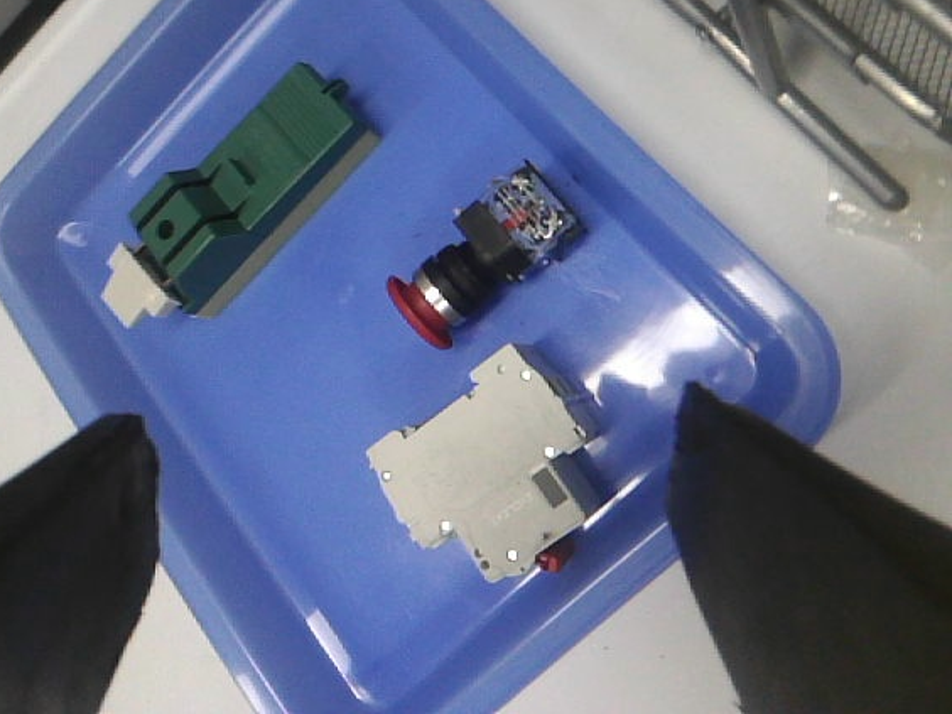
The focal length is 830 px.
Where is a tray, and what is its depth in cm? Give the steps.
Position in the image: (264, 400)
Endpoints: (88, 86), (626, 596)
Size in pixels = sqrt((626 - 88)^2 + (596 - 86)^2) = 741 px
Actual size ≈ 32.8 cm
Distance = focal length * actual size / size in pixels = 830 * 32.8 / 741 = 36.7 cm
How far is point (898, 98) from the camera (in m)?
0.24
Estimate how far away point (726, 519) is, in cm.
10.0
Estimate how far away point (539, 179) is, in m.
0.32
